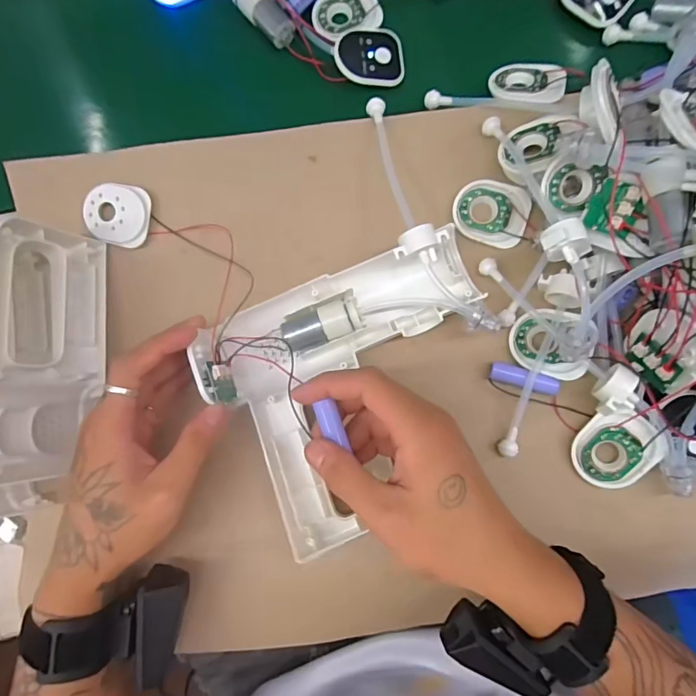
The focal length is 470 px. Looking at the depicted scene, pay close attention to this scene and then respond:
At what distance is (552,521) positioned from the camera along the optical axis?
0.336 metres

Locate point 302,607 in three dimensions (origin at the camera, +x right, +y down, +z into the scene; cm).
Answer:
(-3.5, 19.7, 35.8)

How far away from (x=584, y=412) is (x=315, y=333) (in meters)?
0.205

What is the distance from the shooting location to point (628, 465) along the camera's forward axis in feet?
1.070

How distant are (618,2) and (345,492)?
436 millimetres

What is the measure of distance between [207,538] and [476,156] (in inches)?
14.40

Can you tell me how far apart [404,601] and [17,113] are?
1.298 m

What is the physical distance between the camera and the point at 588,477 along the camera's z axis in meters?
0.336

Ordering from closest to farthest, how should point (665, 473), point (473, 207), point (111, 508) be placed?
1. point (111, 508)
2. point (665, 473)
3. point (473, 207)

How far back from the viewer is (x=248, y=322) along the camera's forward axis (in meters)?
0.352

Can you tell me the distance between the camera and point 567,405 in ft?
1.146

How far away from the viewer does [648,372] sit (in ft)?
1.038

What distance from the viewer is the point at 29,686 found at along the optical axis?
0.277m

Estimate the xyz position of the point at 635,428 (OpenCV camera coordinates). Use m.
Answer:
(0.200, 0.056, 0.328)

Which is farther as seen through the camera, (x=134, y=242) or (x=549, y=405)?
(x=134, y=242)

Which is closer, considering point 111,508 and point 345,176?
point 111,508

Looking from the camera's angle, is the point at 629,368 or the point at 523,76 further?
the point at 523,76

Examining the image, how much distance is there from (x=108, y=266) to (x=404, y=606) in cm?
35.9

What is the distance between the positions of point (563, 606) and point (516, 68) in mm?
387

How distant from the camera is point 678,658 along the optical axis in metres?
0.260

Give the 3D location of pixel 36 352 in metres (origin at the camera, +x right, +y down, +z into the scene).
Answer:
(-0.247, 0.003, 0.373)

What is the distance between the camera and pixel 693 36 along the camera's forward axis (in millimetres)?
294

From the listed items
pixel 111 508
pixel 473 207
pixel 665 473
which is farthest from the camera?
pixel 473 207
